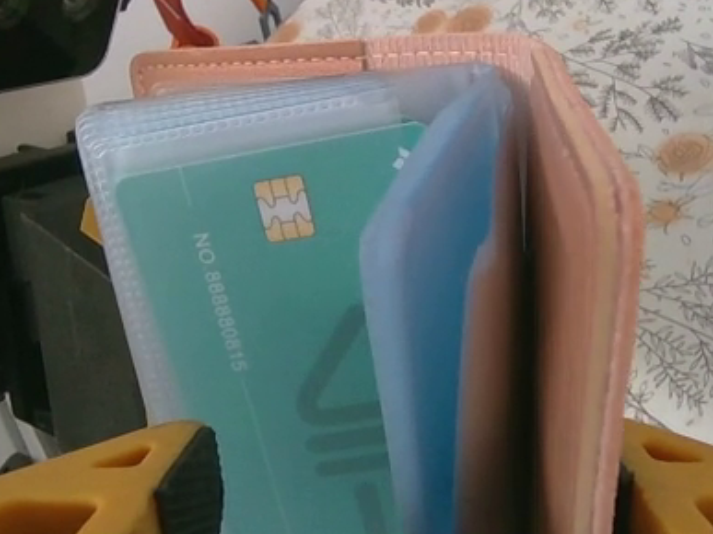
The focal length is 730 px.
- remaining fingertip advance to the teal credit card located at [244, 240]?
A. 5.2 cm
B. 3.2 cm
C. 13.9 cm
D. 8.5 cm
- B
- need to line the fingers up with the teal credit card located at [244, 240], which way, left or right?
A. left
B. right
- A
